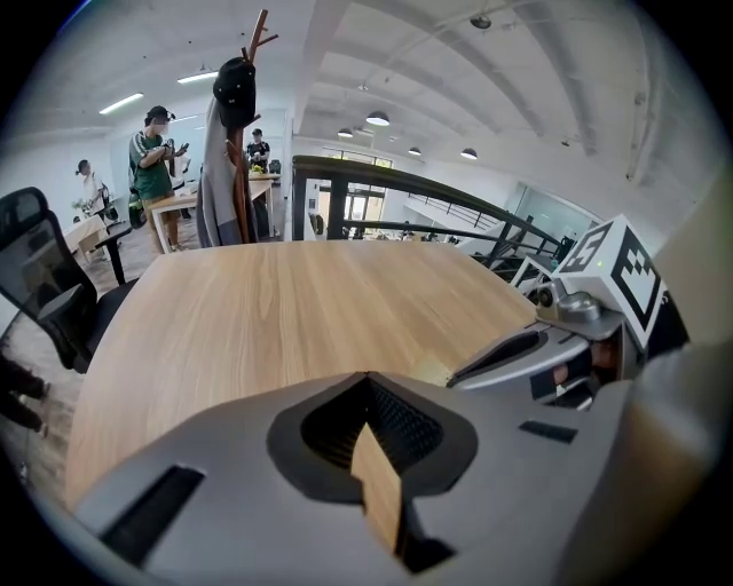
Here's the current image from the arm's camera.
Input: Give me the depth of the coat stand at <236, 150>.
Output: roughly 0.493 m
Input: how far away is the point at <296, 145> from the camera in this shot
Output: roughly 4.653 m
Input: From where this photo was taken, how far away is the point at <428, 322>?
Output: roughly 0.338 m
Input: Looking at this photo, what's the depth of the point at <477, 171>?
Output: roughly 4.479 m
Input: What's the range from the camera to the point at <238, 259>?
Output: roughly 0.401 m
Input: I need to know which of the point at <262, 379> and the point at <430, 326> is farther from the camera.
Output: the point at <430, 326>
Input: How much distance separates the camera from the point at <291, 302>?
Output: roughly 0.317 m
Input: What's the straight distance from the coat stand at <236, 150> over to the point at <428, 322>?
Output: roughly 0.932 m
